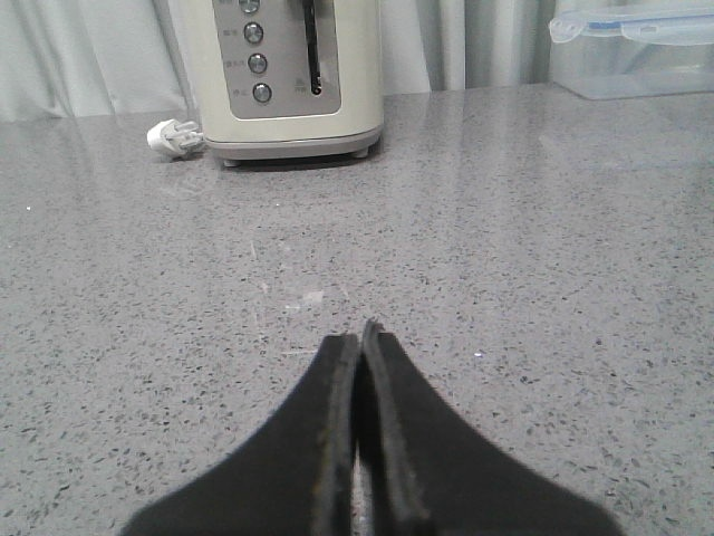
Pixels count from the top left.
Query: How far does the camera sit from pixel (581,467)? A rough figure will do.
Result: roughly 7 in
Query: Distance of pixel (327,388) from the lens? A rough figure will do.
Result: roughly 4 in
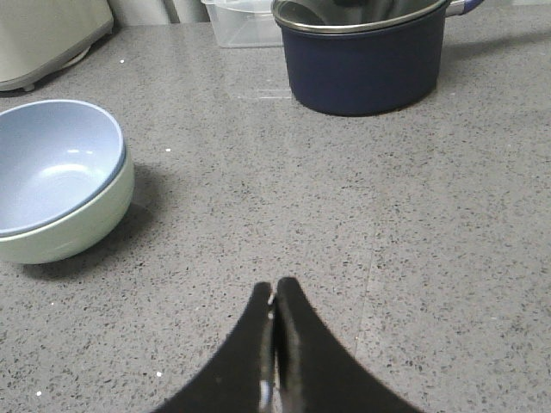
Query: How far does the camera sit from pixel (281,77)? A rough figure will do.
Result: roughly 20 in
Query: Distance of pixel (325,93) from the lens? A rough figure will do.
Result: roughly 16 in
